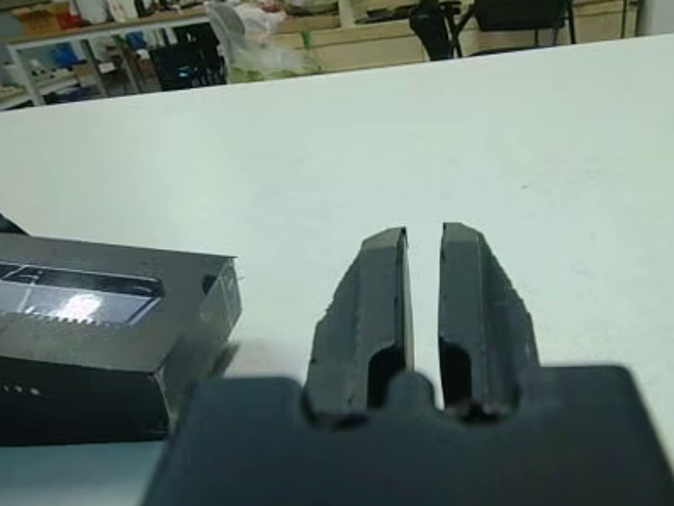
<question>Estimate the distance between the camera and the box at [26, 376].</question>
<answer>158 millimetres</answer>
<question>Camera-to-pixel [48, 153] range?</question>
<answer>537 millimetres</answer>
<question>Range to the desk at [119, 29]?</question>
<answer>3220 millimetres</answer>
